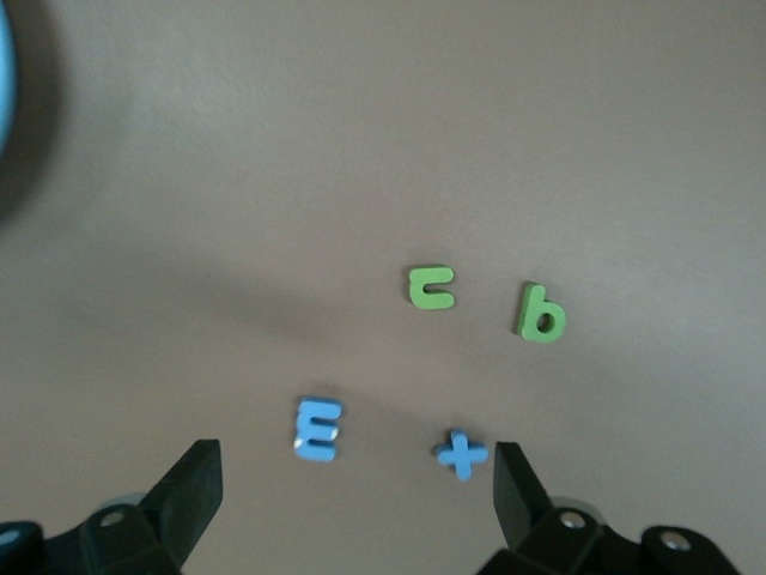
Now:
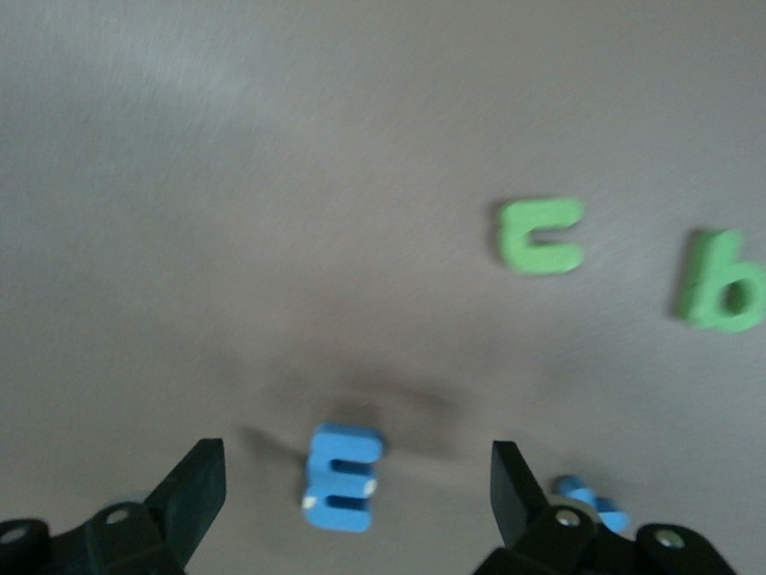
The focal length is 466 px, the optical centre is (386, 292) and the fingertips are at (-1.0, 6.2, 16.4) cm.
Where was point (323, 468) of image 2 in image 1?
[306, 423]
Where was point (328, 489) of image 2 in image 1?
[308, 435]
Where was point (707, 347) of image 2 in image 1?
[531, 351]
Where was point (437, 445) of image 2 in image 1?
[376, 408]
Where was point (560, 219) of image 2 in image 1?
[442, 278]
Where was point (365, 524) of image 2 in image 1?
[332, 456]
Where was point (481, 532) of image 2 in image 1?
[403, 462]
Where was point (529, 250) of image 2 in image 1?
[425, 295]
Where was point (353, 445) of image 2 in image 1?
[324, 408]
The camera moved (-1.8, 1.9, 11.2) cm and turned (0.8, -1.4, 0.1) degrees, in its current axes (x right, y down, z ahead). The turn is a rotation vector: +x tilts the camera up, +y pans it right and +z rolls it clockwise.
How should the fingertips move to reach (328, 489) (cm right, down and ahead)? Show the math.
Same point in image 1: (308, 435)
Lens distortion: small
With the camera's turn undone = (308, 435) rotated by (-0.8, 1.4, -0.1) degrees = (320, 442)
Parallax in y = 442 - 489 = -47 px
Pixels from centre = 442 - 292 = 150 px
Depth = (focal length · move down - pixels from centre · move ahead) / parallax = (466 · 1.9 - 150 · 11.2) / (-47) = (885.4 - 1680) / (-47) = -794.6 / (-47) = 16.9 cm
Right of the camera = (x - centre x) · depth / focal length = (328 - 386) · 16.9 / 466 = -2.1 cm
Down from the camera = (y - centre y) · depth / focal length = (489 - 292) · 16.9 / 466 = 7.1 cm
From the fingertips = (right, down, depth) - fingertips = (-2.1, 7.1, 16.9) - (-1.0, 6.2, 16.4) = (-1.1, 0.9, 0.5) cm
If I closed now, would that point be between the fingertips? yes
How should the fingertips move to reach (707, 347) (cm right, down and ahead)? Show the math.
Same point in image 1: (531, 351)
Lens distortion: small
With the camera's turn undone = (531, 351) rotated by (-0.8, 1.4, -0.1) degrees = (544, 358)
Parallax in x = 544 - 707 = -163 px
Pixels from centre = 544 - 386 = 158 px
Depth = (focal length · move right - pixels from centre · move ahead) / parallax = (466 · (-1.8) - 158 · 11.2) / (-163) = (-838.8 - 1769.6) / (-163) = -2608.4 / (-163) = 16.0 cm
Right of the camera ≈ 11.2 cm
Down from the camera ≈ 1.9 cm
From the fingertips = (right, down, depth) - fingertips = (11.2, 1.9, 16.0) - (-1.0, 6.2, 16.4) = (12.2, -4.3, -0.4) cm
If I closed now, would that point be between the fingertips? no
